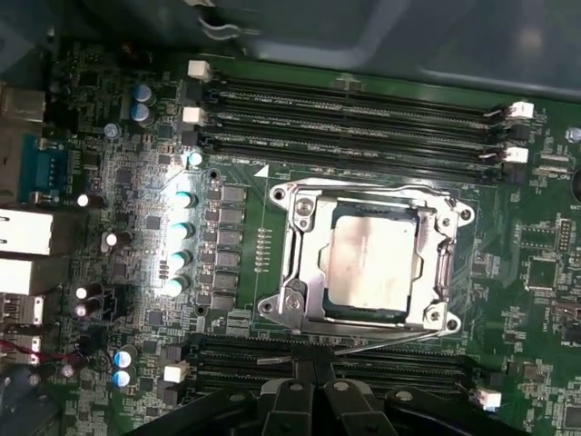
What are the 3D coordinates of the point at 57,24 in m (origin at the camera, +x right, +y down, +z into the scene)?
(-0.088, -0.075, 0.134)

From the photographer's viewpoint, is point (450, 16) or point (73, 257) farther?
point (73, 257)

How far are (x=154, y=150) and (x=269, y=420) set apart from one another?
0.134 metres

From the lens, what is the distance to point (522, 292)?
18.5cm

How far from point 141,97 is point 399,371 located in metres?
0.182

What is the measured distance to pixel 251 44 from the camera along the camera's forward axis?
0.166 metres

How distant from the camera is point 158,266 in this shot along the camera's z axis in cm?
17.5

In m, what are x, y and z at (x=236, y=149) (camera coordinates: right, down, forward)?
(-0.026, -0.035, 0.173)

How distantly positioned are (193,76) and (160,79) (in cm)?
2.5

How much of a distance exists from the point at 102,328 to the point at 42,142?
9.3 cm

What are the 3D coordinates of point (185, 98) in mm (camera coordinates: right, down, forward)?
(-51, -60, 172)

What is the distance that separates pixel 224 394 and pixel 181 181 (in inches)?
4.20

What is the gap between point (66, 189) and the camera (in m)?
0.171

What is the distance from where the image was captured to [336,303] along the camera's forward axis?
6.82 inches

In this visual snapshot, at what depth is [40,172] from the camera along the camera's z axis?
0.161 meters

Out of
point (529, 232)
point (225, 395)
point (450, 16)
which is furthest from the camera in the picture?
point (529, 232)

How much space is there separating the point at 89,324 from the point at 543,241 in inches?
9.21

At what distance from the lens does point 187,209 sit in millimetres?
175

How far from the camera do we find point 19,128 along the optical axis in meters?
0.154

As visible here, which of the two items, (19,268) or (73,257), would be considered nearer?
(19,268)

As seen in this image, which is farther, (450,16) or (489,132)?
(489,132)

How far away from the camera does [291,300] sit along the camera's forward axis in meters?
0.174

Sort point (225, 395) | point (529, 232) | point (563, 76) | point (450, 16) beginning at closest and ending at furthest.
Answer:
point (225, 395) → point (450, 16) → point (563, 76) → point (529, 232)
